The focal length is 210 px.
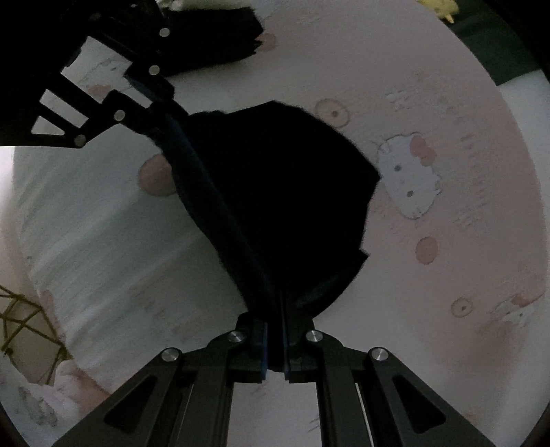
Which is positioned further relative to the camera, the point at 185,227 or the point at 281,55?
the point at 281,55

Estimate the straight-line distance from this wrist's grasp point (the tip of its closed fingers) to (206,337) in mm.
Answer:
102

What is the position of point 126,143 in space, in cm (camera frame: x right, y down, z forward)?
(-17.3, -11.1, 18.9)

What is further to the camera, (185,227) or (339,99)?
(339,99)

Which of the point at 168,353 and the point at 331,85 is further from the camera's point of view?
the point at 331,85

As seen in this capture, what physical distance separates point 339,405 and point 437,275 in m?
0.49

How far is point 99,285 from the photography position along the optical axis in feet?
0.48

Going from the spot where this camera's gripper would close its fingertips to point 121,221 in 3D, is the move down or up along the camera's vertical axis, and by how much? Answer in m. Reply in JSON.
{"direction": "up", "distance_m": 0.053}

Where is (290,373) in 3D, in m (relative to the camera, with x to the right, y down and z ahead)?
(0.006, 0.049, 0.066)

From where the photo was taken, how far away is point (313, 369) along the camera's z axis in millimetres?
67

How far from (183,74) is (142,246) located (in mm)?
277

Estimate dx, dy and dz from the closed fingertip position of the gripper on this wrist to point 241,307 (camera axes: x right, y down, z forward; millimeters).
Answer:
(-33, 34, 78)

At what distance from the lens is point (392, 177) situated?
351 mm

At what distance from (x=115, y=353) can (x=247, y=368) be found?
0.545 ft

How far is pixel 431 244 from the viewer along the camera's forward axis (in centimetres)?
37.7

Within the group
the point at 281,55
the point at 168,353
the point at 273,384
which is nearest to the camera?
the point at 168,353

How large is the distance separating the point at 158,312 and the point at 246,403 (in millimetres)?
139

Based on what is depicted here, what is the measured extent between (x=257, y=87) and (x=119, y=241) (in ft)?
1.02

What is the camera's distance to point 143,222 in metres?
0.18

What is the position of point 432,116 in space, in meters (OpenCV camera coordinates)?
(0.325, -0.250, 0.291)

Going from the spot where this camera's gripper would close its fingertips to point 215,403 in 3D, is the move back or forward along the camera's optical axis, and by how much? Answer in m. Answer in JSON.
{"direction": "back", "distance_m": 0.084}

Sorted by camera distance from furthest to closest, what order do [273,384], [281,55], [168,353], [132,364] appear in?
[281,55]
[273,384]
[132,364]
[168,353]

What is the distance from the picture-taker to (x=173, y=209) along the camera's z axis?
0.650ft

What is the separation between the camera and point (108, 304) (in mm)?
146

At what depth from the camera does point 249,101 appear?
0.924ft

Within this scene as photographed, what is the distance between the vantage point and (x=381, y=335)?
0.29 m

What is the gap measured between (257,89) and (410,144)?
0.30 metres
